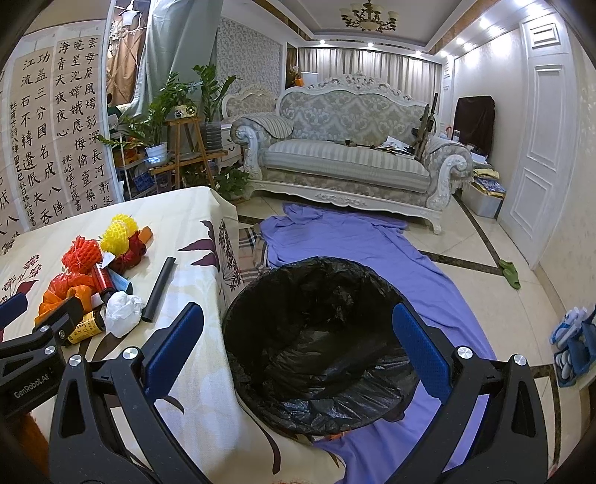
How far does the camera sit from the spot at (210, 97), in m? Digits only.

1.261

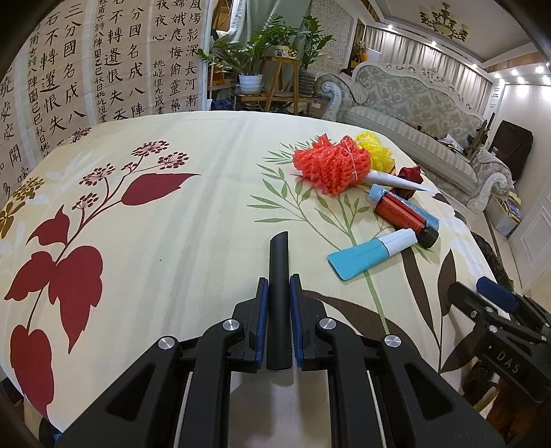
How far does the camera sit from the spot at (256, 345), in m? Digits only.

0.069

